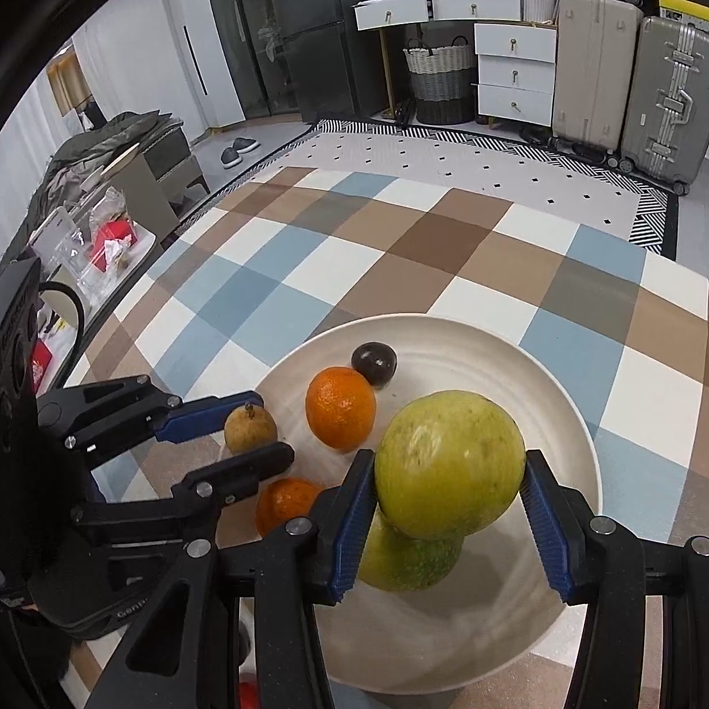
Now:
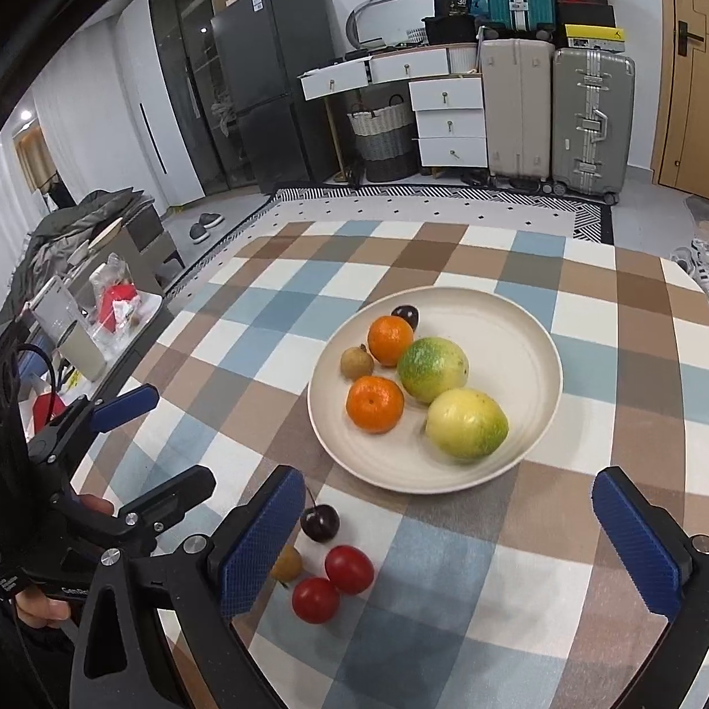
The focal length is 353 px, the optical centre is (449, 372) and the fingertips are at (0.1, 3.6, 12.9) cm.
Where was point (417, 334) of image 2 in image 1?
[389, 394]
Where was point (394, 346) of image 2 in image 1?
[338, 431]
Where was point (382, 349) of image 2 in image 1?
[321, 428]
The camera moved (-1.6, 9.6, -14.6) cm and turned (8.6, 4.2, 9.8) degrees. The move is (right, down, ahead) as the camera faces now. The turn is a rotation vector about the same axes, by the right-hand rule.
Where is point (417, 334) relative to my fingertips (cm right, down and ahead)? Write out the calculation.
Same point in image 1: (389, 394)
Lens distortion: small
Without the rotation = (389, 394) rotated by (-8.6, -4.2, -9.8) degrees = (370, 461)
Parallax in y = 461 - 334 = 127 px
Pixels from centre = 461 - 372 = 89 px
Depth = (focal length · move down - pixels from centre · move ahead) / parallax = (353 · 9.6 - 89 · (-14.6)) / 127 = (3388.8 - (-1299.4)) / 127 = 4688.2 / 127 = 36.9 cm
Right of the camera = (x - centre x) · depth / focal length = (417 - 449) · 36.9 / 353 = -3.3 cm
Down from the camera = (y - centre y) · depth / focal length = (334 - 372) · 36.9 / 353 = -4.0 cm
Offset = (right, down, depth) - fingertips = (-3.3, -4.0, 36.9) - (0.1, 3.6, 12.9) = (-3.4, -7.6, 24.0) cm
Between the fingers? no
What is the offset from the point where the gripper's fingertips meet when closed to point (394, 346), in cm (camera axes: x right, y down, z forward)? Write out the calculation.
Same point in image 1: (338, 431)
Lens distortion: small
Without the rotation = (338, 431) rotated by (-8.6, -4.2, -9.8) degrees = (321, 511)
Parallax in y = 511 - 346 = 165 px
Pixels from centre = 511 - 372 = 139 px
Depth = (focal length · move down - pixels from centre · move ahead) / parallax = (353 · 9.6 - 139 · (-14.6)) / 165 = (3388.8 - (-2029.4)) / 165 = 5418.2 / 165 = 32.8 cm
Right of the camera = (x - centre x) · depth / focal length = (394 - 449) · 32.8 / 353 = -5.1 cm
Down from the camera = (y - centre y) · depth / focal length = (346 - 372) · 32.8 / 353 = -2.4 cm
Offset = (right, down, depth) - fingertips = (-5.1, -2.4, 32.8) - (0.1, 3.6, 12.9) = (-5.2, -6.0, 19.9) cm
Between the fingers? no
